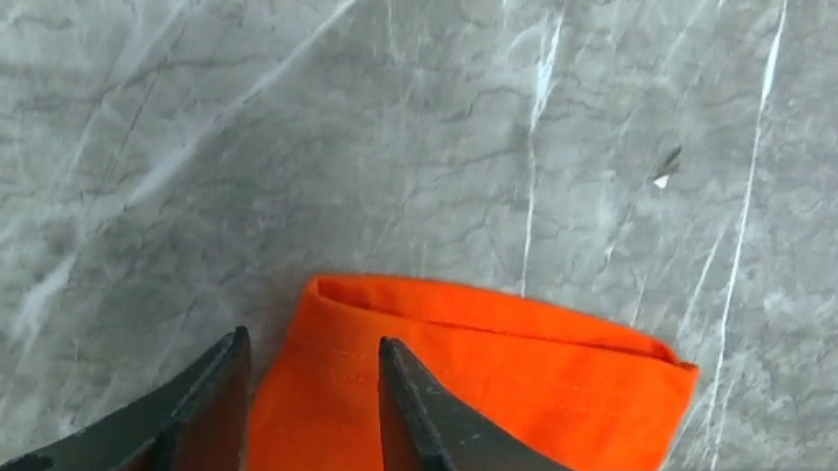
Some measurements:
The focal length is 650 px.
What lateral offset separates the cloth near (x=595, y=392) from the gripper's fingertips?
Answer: 8.8 centimetres to the right.
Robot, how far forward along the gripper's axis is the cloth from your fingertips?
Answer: Roughly 2.1 centimetres.
